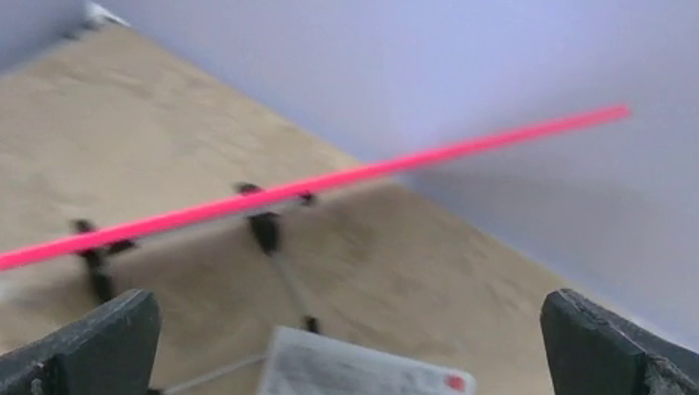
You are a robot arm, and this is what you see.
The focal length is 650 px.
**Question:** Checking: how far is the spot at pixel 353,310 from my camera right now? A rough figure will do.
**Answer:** 58 cm

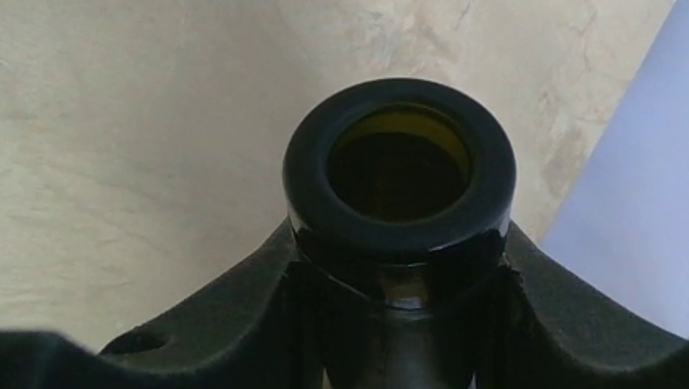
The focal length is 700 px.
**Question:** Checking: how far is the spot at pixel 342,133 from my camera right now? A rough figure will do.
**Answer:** 11 cm

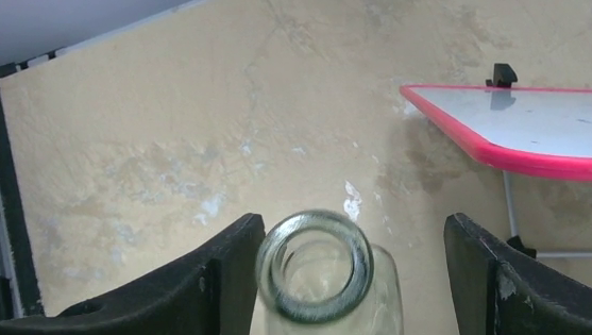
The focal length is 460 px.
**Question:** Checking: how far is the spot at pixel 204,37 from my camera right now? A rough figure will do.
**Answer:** 50 cm

